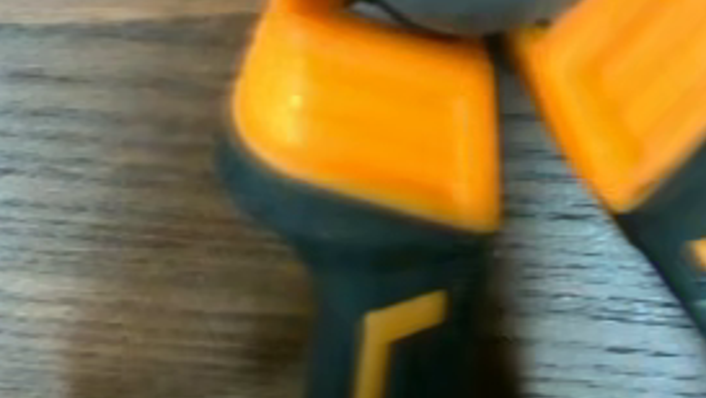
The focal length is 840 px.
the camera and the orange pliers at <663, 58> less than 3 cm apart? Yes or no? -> no
